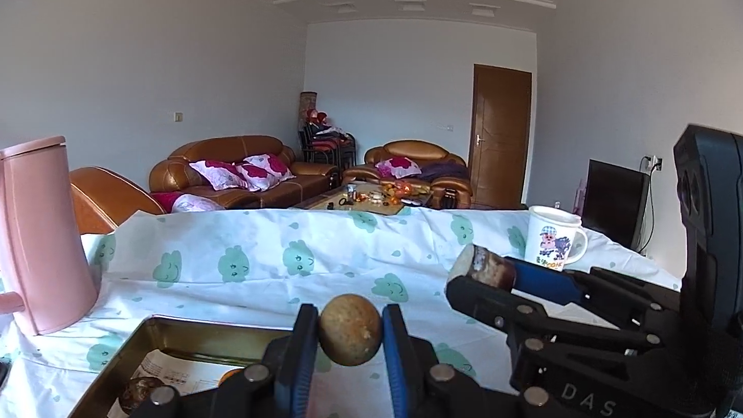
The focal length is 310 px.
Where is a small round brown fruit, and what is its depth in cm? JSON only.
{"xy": [348, 322], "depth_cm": 10.7}
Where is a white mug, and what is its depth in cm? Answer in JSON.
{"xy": [556, 239], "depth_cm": 41.9}
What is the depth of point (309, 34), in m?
4.29
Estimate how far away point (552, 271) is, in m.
0.15
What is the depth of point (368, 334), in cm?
10.6
